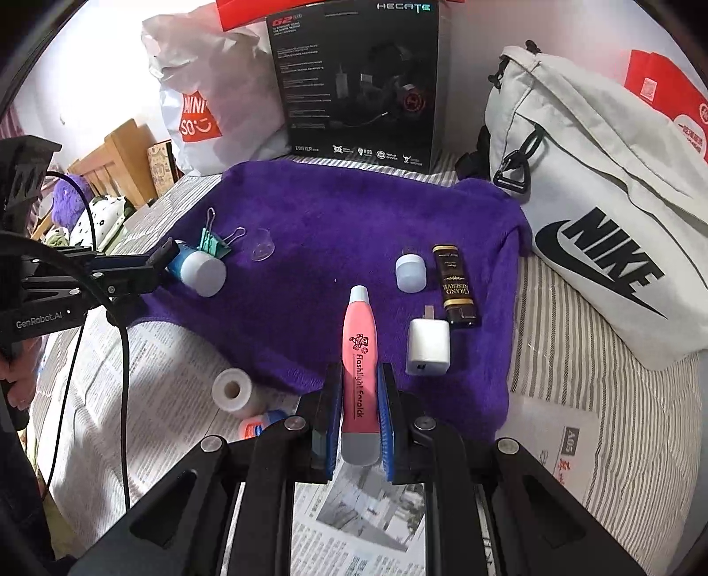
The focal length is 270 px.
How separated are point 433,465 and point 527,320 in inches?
7.11

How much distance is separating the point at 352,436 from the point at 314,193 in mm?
255

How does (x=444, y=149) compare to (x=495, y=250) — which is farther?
(x=444, y=149)

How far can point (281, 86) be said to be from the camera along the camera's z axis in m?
0.27

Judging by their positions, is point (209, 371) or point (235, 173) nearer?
point (209, 371)

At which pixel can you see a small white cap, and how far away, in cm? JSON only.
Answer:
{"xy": [410, 273], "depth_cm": 19.7}

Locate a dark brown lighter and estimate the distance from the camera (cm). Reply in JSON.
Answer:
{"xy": [456, 286], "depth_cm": 20.0}

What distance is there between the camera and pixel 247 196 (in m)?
0.30

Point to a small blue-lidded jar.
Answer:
[257,428]

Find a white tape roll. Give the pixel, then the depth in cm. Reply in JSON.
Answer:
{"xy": [232, 391], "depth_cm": 15.5}

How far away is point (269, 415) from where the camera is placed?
0.493ft

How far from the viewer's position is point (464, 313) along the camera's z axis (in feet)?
0.61

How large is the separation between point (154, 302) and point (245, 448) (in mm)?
204

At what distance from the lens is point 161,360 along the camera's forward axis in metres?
0.20

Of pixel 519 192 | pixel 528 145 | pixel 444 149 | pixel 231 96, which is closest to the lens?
pixel 528 145

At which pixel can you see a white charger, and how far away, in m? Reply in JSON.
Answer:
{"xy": [428, 348], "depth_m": 0.157}

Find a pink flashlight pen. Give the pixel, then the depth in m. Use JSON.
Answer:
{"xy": [359, 355], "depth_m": 0.121}

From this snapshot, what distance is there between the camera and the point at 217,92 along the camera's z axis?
8.91 inches

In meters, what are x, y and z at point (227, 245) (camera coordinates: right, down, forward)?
(-0.134, -0.057, 0.248)

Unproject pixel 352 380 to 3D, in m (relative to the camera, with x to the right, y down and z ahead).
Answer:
(-0.003, 0.034, 0.115)

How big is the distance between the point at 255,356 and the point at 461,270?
166 mm

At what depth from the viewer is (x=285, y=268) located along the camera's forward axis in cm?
23.4

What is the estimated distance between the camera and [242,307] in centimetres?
21.4
